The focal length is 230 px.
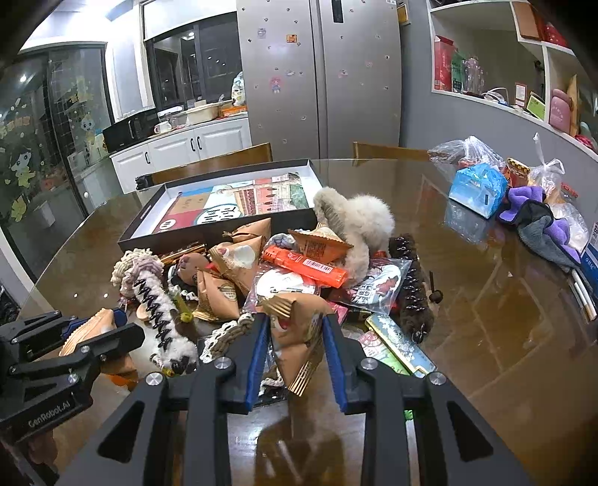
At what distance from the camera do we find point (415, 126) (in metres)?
1.029

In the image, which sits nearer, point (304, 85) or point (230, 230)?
point (230, 230)

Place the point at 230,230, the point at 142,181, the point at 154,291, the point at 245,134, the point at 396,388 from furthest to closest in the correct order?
the point at 245,134 > the point at 142,181 > the point at 230,230 > the point at 154,291 > the point at 396,388

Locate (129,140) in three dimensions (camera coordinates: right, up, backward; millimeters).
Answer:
(-1371, 978, -1353)

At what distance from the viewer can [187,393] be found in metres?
0.064

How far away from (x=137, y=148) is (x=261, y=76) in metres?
1.222

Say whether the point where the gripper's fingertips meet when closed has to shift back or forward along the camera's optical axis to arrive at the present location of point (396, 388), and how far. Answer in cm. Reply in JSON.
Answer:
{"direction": "back", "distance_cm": 6.7}

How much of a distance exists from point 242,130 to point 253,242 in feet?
5.243

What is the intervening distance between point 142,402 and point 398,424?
0.258 ft

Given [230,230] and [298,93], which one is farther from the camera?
[298,93]

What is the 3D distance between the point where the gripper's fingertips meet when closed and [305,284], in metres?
0.073

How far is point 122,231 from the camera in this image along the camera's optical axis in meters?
0.370

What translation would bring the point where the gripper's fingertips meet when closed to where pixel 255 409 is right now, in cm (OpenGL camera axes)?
(-3.1, -7.9, -1.7)

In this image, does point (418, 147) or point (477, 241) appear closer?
point (477, 241)

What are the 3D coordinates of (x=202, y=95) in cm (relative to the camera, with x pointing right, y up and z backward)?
(-85.3, 150.2, -159.9)

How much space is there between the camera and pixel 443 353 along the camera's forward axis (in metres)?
0.162

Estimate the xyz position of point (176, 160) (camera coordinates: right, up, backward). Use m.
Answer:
(-0.945, 0.779, -1.550)

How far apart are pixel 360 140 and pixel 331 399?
1.367 m

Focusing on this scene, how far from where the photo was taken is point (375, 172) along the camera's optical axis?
1.541 feet

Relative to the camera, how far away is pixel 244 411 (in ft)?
0.211

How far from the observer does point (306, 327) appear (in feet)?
0.368

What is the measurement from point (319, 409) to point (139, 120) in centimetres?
209.7

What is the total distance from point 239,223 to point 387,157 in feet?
1.770

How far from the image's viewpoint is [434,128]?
87.9 centimetres

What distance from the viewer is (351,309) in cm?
19.7

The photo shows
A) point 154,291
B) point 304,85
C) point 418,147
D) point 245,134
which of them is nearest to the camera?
point 154,291

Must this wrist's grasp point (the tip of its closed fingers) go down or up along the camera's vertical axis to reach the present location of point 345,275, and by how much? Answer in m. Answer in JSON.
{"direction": "up", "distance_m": 0.022}
